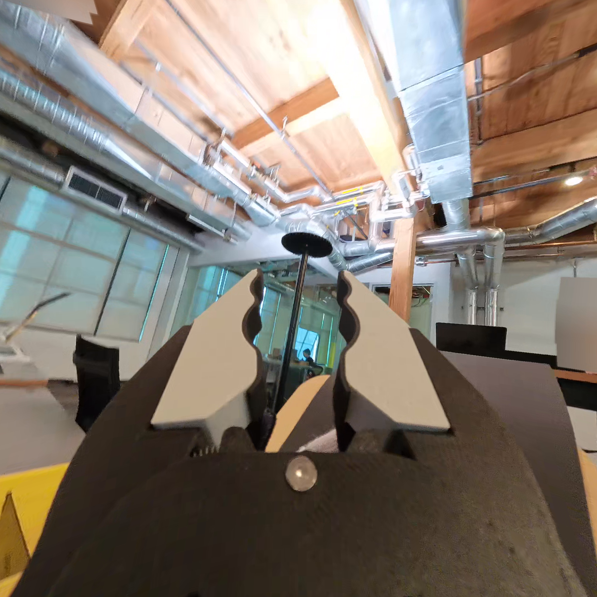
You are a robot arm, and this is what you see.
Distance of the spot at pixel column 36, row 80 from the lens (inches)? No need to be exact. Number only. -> 86
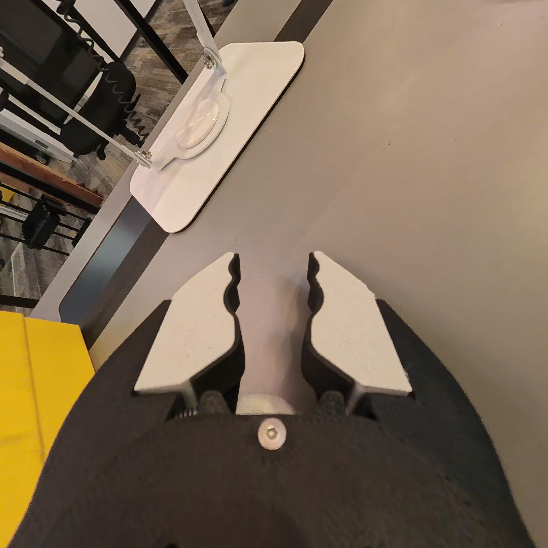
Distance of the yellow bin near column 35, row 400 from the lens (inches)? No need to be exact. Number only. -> 7
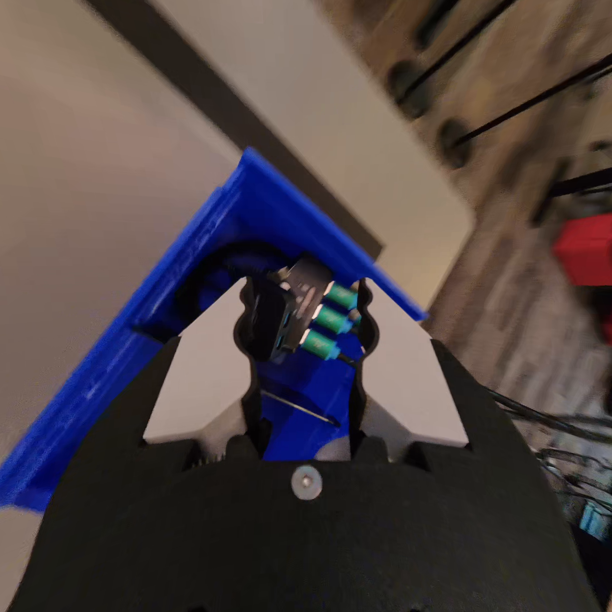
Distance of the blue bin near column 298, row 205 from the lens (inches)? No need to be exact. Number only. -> 8
